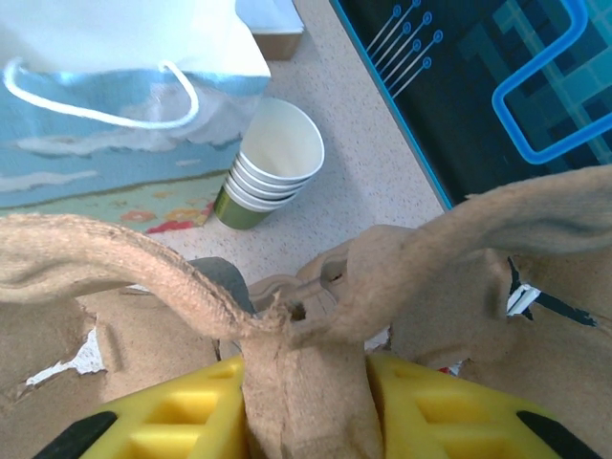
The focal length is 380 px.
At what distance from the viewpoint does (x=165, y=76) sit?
0.709ft

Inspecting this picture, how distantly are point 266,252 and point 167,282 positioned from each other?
0.430m

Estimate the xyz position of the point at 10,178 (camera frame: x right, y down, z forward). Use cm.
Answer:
(-20.1, -3.7, 25.1)

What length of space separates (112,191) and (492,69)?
1.787 ft

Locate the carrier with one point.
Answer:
(306,316)

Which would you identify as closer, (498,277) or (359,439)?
(359,439)

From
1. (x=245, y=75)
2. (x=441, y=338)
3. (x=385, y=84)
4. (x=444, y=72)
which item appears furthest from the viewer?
(x=385, y=84)

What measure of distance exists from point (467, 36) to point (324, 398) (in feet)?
2.132

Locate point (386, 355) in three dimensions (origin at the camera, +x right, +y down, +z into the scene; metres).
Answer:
(0.019, 0.029, 0.087)

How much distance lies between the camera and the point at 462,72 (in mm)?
592

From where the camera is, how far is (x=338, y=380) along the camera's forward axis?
0.065 meters

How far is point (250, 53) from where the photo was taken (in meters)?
0.244

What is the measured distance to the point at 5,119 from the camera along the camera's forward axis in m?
0.202

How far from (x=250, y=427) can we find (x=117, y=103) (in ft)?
0.703

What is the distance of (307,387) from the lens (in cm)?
6.3

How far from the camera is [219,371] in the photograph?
0.079m

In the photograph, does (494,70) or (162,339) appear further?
(494,70)

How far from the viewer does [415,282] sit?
0.207 ft
